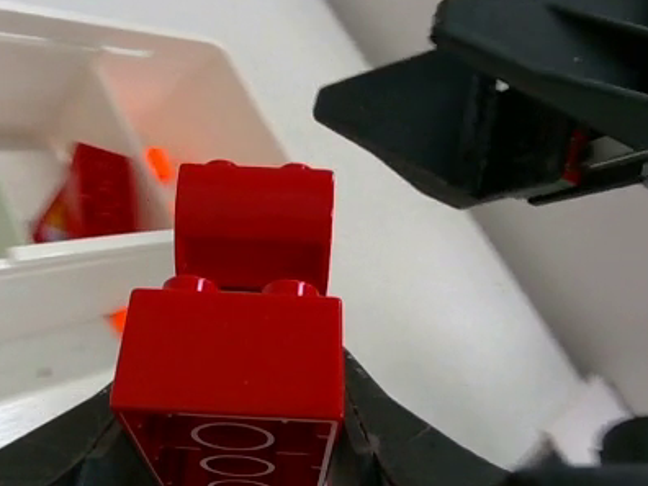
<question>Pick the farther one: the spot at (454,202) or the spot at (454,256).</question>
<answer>The spot at (454,256)</answer>
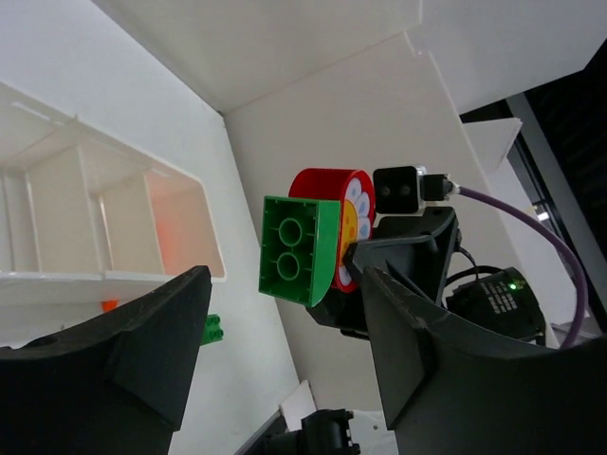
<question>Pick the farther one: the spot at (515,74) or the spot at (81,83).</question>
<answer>The spot at (515,74)</answer>
